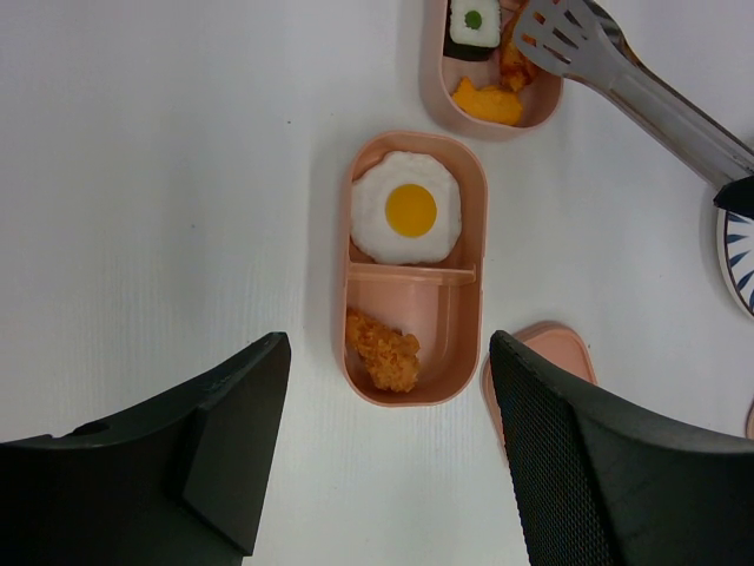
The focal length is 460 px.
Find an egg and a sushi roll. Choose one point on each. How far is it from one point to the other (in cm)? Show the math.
Egg: pixel (407, 197), depth: about 34.5 cm
Sushi roll: pixel (473, 26), depth: about 34.0 cm
Difference across the image: about 13.6 cm
Depth difference = 34.5 - 34.0 = 0.5 cm
Total distance = sqrt(difference across the image^2 + depth difference^2) = sqrt(13.6^2 + 0.5^2) = 13.6 cm
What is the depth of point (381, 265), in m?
0.330
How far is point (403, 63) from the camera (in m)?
0.353
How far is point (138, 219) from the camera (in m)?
0.308
